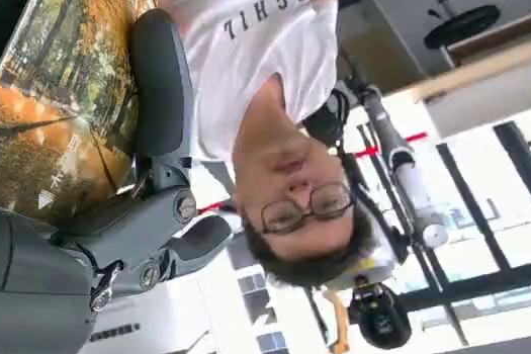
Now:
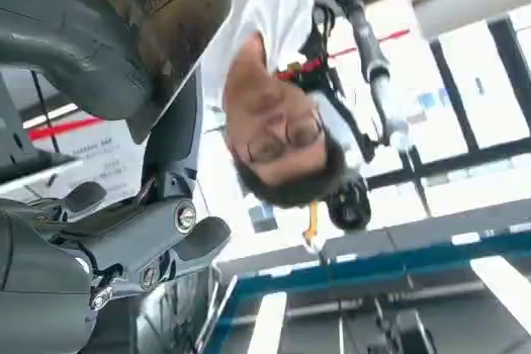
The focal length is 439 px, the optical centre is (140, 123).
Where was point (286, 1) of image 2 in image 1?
[309, 46]
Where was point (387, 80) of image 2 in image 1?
[412, 167]
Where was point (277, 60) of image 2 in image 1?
[298, 113]
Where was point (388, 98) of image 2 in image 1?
[415, 187]
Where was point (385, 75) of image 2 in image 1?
[410, 163]
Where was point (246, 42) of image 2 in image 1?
[264, 86]
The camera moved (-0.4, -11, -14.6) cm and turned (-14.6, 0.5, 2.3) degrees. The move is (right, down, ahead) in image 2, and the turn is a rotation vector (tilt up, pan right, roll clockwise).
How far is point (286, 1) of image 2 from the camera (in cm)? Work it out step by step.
Match in image 1: (309, 46)
Lens distortion: small
With the camera's turn undone = (309, 46) rotated by (14.6, -0.5, -2.3) degrees = (313, -85)
Shift in y = -85 - 1 = -86 px
Pixels from centre = -85 - 123 = -208 px
Depth = (focal length × move down - pixels from centre × move ahead) / shift = (439 × (-11) - (-208) × (-14.6)) / (-86) = (-4829 - 3036.8) / (-86) = -7865.8 / (-86) = 91.5 cm
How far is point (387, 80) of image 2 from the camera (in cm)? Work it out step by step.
Match in image 1: (412, 167)
Lens distortion: small
With the camera's turn undone = (412, 167) rotated by (14.6, -0.5, -2.3) degrees = (409, 44)
Shift in y = 44 - 80 = -36 px
Pixels from centre = 44 - 123 = -79 px
Depth = (focal length × move down - pixels from centre × move ahead) / shift = (439 × (-11) - (-79) × (-14.6)) / (-36) = (-4829 - 1153.4) / (-36) = -5982.4 / (-36) = 166.2 cm
